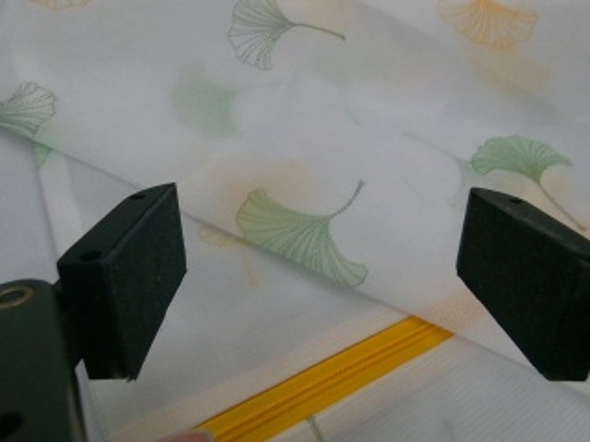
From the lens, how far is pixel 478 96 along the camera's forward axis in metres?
0.22

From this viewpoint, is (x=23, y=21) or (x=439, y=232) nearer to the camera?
(x=439, y=232)

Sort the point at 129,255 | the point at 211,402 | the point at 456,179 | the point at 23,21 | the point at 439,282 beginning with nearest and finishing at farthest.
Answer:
1. the point at 129,255
2. the point at 211,402
3. the point at 439,282
4. the point at 456,179
5. the point at 23,21

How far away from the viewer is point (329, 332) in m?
0.14

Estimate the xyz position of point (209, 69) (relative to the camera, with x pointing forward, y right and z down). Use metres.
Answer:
(0.208, -0.045, -0.080)

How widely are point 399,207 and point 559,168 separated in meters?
0.09

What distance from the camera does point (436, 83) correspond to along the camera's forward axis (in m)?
0.22

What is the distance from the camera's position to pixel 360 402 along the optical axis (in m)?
0.12

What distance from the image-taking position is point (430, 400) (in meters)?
0.13

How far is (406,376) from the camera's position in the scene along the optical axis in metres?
0.13

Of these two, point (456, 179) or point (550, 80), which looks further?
point (550, 80)

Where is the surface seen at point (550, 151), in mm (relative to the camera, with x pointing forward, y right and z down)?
(202, 130, -35)

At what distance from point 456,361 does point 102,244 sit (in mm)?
117

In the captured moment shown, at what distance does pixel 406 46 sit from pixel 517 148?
80 millimetres

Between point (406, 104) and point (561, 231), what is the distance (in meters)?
0.14

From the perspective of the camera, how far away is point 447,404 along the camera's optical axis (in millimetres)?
127

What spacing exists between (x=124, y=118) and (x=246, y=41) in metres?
0.08

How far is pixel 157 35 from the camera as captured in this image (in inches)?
8.64

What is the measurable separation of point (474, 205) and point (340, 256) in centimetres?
6.3

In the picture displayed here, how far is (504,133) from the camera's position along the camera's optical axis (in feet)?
0.68

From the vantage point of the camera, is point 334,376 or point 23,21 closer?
point 334,376

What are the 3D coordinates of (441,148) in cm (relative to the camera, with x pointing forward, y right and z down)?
(19.4, 7.1, -3.5)

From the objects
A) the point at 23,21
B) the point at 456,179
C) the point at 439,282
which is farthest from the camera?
the point at 23,21
